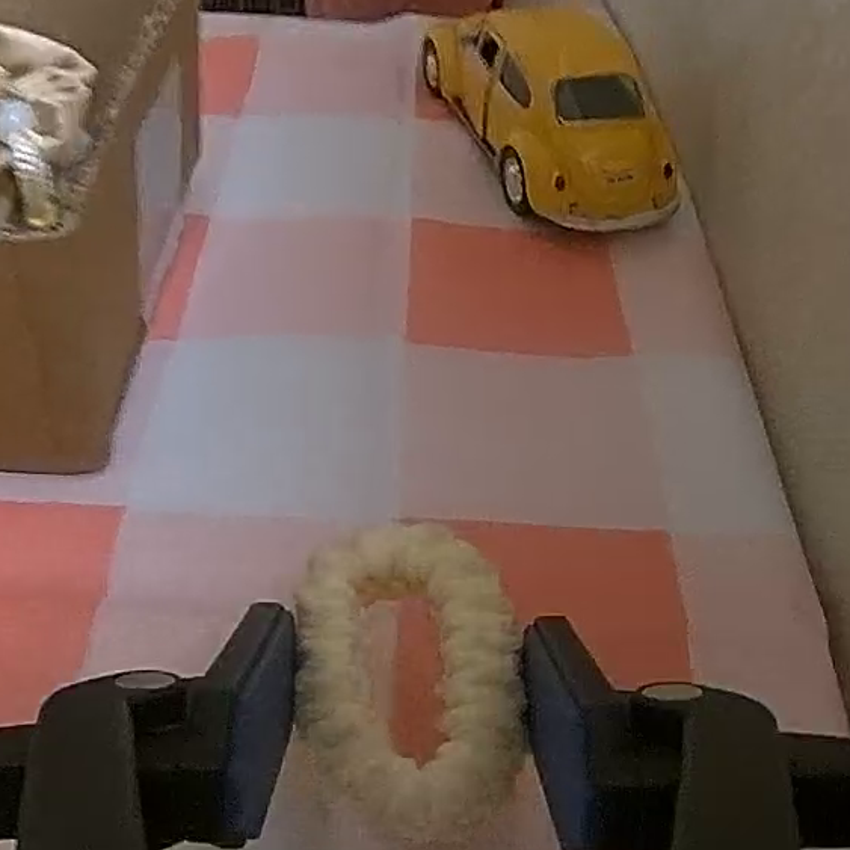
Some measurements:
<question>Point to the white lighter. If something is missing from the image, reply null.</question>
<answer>null</answer>
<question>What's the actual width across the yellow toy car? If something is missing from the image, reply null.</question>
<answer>0.052 meters</answer>
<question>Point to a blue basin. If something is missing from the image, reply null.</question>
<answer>null</answer>
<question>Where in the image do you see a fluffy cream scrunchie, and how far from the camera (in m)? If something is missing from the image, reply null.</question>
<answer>(406, 680), 0.185 meters</answer>
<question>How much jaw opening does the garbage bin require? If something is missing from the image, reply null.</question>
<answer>null</answer>
